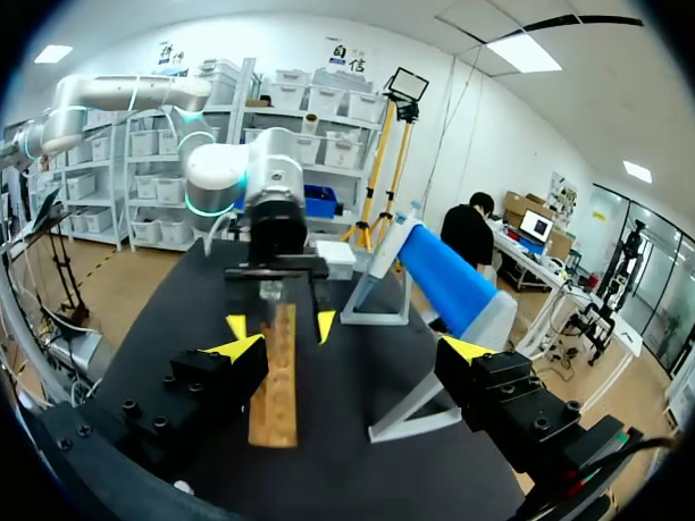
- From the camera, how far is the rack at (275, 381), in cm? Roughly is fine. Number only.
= 27
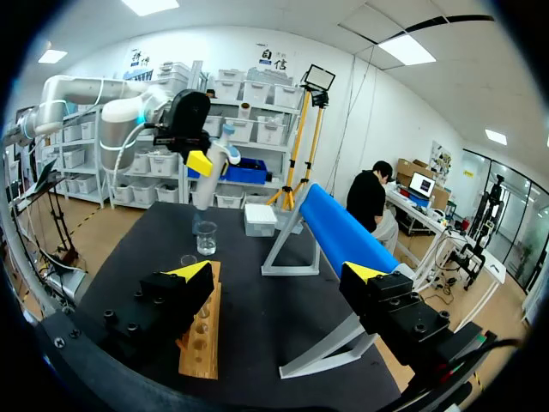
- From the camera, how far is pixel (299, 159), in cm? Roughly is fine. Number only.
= 243
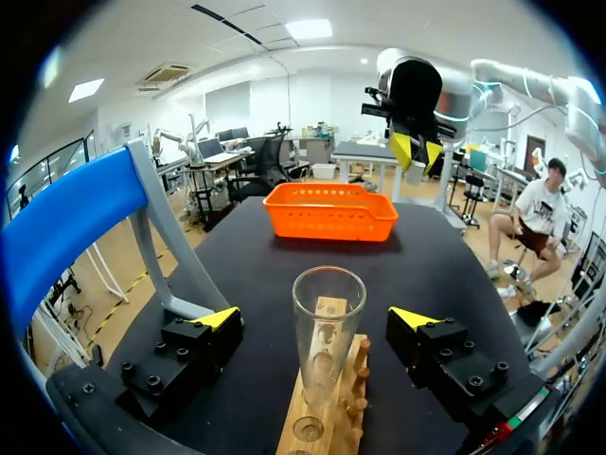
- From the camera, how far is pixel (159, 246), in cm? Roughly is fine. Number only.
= 183
